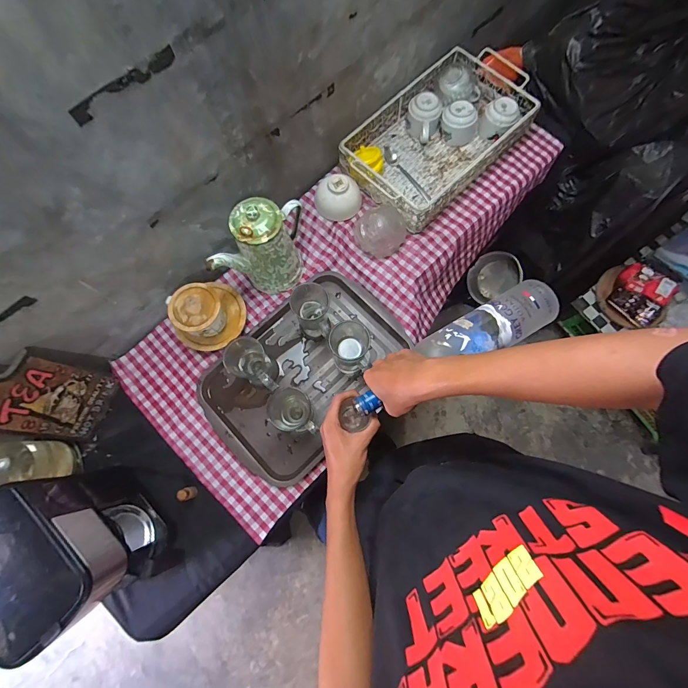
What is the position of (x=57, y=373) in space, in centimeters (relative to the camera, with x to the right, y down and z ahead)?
(-52.5, 5.4, 63.5)

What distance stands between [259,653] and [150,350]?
3.868 feet

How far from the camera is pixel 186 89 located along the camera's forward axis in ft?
1.596

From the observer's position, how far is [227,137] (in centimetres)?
58.5

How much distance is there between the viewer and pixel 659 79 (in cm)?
79.4

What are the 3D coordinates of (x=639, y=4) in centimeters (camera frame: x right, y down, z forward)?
(62.7, -71.9, 73.3)

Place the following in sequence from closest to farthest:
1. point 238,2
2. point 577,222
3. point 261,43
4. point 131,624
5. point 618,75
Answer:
point 238,2 → point 261,43 → point 131,624 → point 618,75 → point 577,222

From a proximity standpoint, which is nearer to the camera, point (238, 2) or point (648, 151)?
point (238, 2)

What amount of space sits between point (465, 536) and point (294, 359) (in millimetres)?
543

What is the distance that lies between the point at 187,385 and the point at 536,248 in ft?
3.910

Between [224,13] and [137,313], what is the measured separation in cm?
54.0

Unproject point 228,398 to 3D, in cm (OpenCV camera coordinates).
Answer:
(-25.0, 11.8, 74.9)

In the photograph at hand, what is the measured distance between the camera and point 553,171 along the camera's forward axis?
3.169 ft

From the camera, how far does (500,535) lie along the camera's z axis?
0.893 ft

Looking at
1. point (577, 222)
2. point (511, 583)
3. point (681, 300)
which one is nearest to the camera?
point (511, 583)

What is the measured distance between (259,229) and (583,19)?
82.5 centimetres

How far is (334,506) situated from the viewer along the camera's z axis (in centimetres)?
44.2

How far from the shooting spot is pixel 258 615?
1.267 metres

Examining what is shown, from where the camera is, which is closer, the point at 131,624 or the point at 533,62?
the point at 131,624

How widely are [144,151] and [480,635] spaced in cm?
66.2

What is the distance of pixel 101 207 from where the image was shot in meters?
0.518

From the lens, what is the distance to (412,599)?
28.8 centimetres
